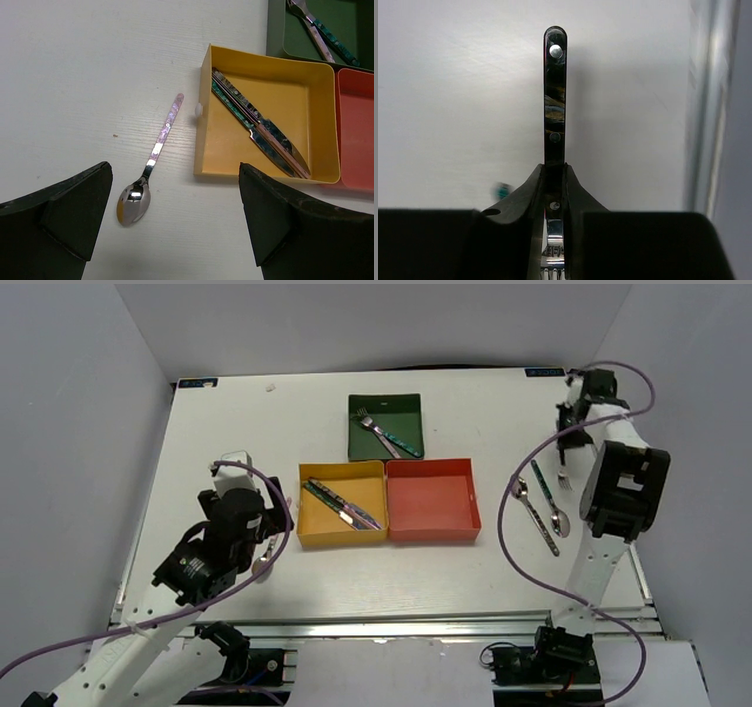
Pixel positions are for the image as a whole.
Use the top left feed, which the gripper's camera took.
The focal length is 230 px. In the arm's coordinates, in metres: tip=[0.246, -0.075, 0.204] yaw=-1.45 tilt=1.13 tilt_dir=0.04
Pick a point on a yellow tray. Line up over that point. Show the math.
Yellow tray: at (325, 125)
Where the gripper would land: (158, 184)
Gap right in the picture ≈ 0.248 m
Gap up in the picture ≈ 0.088 m
Picture right, in the arm's axes = (cos(yaw), sin(yaw)) = (cos(-1.45), sin(-1.45)) = (0.121, -0.993)
Picture up, in the arm's axes = (-sin(yaw), cos(yaw)) = (0.993, 0.121)
Move = gap right * picture right + gap up * picture up = 0.248 * (0.121, -0.993) + 0.088 * (0.993, 0.121) = (0.117, -0.236) m
Goal = tip + move = (0.246, -0.075) + (0.117, -0.236) = (0.363, -0.311) m
Distance to move = sqrt(0.117^2 + (-0.236)^2) = 0.263 m
Already lined up (within 0.02 m)? 0.263 >= 0.02, so no
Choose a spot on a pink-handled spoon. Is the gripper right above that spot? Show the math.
Pink-handled spoon: at (157, 150)
Where the gripper would land: (158, 184)
Gap right in the picture ≈ -0.004 m
Gap up in the picture ≈ 0.050 m
Picture right, in the arm's axes = (cos(yaw), sin(yaw)) = (cos(-1.45), sin(-1.45)) = (0.121, -0.993)
Picture up, in the arm's axes = (-sin(yaw), cos(yaw)) = (0.993, 0.121)
Move = gap right * picture right + gap up * picture up = -0.004 * (0.121, -0.993) + 0.050 * (0.993, 0.121) = (0.049, 0.010) m
Goal = tip + move = (0.246, -0.075) + (0.049, 0.010) = (0.295, -0.065) m
Distance to move = sqrt(0.049^2 + 0.010^2) = 0.050 m
Lined up (within 0.02 m)? 0.050 >= 0.02, so no
